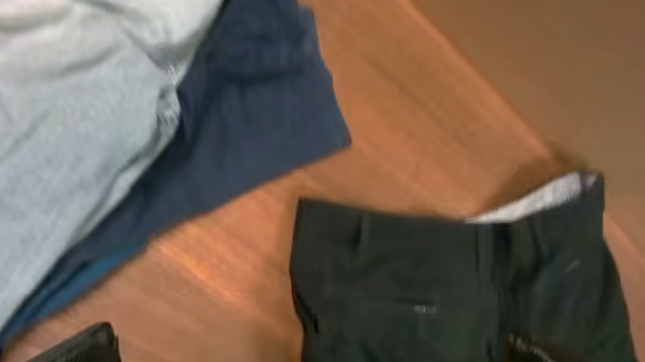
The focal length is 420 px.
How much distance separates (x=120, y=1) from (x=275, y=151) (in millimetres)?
163

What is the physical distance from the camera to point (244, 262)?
358 mm

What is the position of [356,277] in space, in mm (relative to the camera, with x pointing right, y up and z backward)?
(32, -91, -393)

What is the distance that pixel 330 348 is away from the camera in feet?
1.223

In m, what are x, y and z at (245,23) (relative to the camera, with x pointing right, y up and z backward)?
(-0.065, 0.132, -0.355)

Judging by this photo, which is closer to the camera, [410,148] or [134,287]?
[134,287]

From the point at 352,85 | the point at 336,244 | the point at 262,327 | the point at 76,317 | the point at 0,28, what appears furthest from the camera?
the point at 352,85

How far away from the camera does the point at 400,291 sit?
412mm

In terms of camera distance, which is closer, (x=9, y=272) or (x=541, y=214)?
(x=9, y=272)

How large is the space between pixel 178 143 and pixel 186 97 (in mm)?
36

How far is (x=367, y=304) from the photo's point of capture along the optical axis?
0.395 metres

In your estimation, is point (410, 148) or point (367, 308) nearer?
point (367, 308)

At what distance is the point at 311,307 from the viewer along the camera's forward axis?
1.226ft

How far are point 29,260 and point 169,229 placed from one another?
4.04 inches

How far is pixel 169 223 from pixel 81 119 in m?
0.103

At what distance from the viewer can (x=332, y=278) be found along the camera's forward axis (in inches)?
15.11

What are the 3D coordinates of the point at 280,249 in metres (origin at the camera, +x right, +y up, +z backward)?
(-0.038, -0.062, -0.375)

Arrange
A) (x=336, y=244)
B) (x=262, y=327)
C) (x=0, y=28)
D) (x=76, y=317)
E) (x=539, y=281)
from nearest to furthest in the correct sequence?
(x=0, y=28) < (x=76, y=317) < (x=262, y=327) < (x=336, y=244) < (x=539, y=281)

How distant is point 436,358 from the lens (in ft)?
1.392

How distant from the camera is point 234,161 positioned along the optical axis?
356 millimetres

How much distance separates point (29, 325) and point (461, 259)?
1.270ft

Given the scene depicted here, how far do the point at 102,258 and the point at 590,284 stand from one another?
54.1 centimetres

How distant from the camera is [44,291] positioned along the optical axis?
26.8 centimetres
